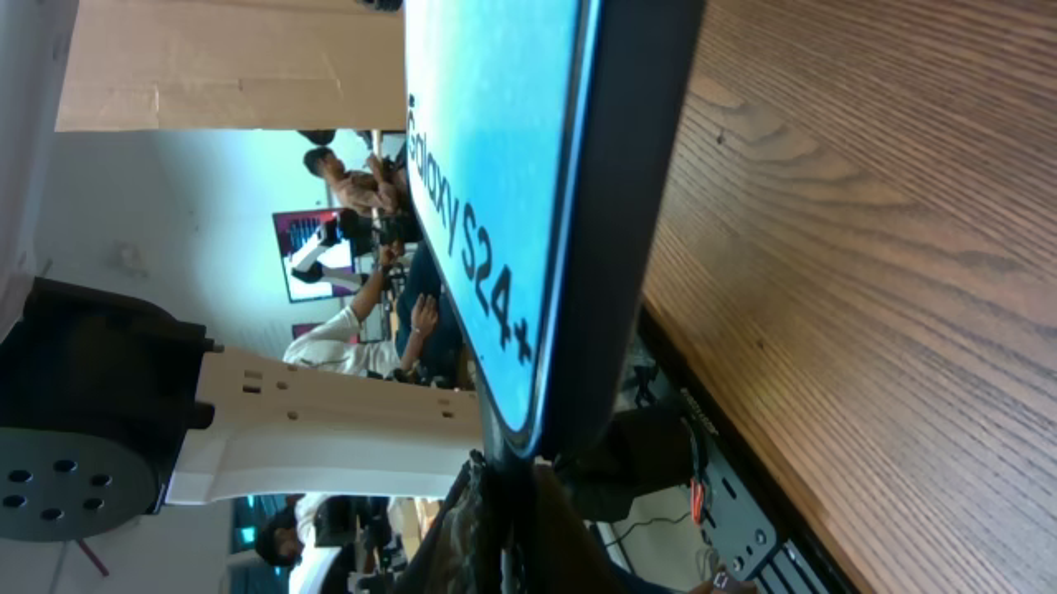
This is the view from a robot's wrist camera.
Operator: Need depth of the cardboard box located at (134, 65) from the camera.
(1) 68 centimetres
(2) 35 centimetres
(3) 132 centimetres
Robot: 1
